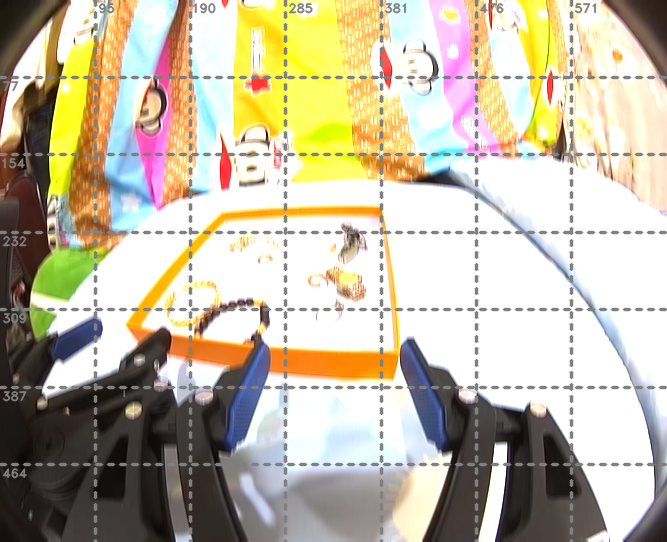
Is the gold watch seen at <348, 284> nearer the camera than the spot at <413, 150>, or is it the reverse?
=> The gold watch seen at <348, 284>.
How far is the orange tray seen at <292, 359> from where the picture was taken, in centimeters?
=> Approx. 14.4cm.
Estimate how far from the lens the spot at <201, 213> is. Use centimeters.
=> Approx. 39.5cm.
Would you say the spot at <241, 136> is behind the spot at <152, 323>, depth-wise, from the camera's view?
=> Yes.
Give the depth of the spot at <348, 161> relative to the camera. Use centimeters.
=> Approx. 54.0cm.
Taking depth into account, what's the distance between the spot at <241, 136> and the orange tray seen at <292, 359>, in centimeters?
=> Approx. 54.5cm.
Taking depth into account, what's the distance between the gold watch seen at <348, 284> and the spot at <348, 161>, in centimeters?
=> Approx. 42.9cm.
